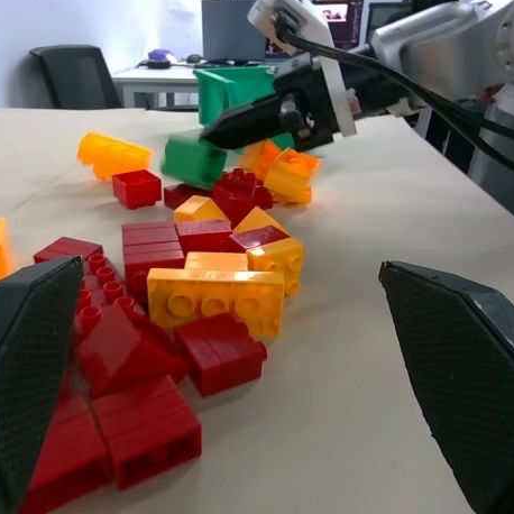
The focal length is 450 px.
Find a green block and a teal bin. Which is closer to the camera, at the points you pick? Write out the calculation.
Green block: pixel (195, 163), depth ≈ 38.0 cm
Teal bin: pixel (228, 88), depth ≈ 51.8 cm
Compare the depths: 38.0 < 51.8
Closer: green block
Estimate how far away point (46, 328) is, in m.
0.079
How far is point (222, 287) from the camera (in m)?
0.212
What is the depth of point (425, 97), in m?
0.271
